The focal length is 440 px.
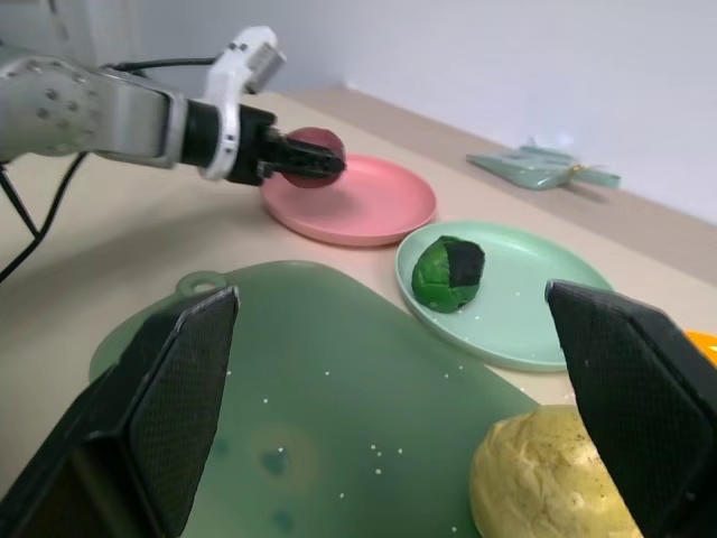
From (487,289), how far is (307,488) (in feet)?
0.775

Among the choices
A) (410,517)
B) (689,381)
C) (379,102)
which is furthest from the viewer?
(379,102)

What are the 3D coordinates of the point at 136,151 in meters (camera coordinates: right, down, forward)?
(-0.150, -0.080, 0.300)

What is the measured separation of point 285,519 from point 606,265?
0.412 meters

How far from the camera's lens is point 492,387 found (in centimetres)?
29.7

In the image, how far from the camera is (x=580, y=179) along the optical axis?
59.6cm

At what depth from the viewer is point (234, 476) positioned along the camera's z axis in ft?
0.744

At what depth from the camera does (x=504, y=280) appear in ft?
1.318

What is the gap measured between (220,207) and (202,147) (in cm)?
12.9

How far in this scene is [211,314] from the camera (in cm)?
8.3

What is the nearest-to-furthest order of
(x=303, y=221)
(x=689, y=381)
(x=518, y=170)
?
(x=689, y=381) → (x=303, y=221) → (x=518, y=170)

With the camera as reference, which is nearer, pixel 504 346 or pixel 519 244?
pixel 504 346

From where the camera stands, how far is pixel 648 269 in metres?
0.466

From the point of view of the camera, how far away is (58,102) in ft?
0.801

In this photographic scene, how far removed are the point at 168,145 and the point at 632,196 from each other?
0.633 m

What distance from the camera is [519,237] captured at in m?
0.442

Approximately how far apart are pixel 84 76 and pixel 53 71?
0.018 metres

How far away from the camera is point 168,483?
64 mm

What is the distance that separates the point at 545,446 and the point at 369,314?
180mm

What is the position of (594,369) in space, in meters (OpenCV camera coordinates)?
(0.045, 0.019, 0.081)

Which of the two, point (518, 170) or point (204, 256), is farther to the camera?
point (518, 170)

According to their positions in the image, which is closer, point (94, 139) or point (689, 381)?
point (689, 381)

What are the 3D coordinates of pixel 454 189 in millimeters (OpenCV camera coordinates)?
(129, -101, 568)
